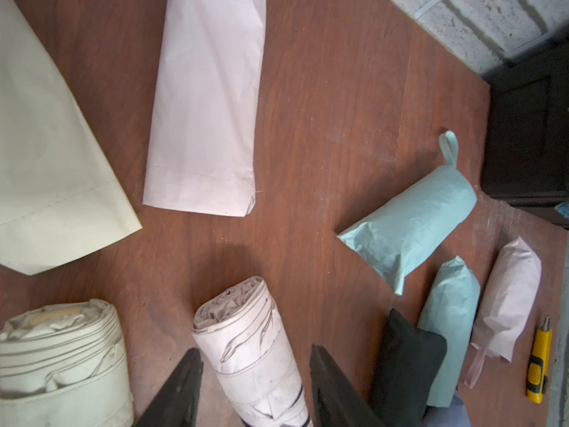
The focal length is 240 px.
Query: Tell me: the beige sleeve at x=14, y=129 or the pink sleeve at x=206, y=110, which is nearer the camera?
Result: beige sleeve
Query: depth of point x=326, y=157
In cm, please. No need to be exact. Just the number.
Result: 26
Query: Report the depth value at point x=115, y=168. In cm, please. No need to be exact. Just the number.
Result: 16
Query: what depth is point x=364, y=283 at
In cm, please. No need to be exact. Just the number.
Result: 29
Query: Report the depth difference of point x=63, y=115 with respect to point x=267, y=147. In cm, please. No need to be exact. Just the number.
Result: -10
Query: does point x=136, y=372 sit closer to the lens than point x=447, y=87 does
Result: yes
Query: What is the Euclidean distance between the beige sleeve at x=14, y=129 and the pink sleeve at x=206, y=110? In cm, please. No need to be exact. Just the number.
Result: 11
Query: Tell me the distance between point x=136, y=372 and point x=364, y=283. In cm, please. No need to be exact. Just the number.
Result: 24
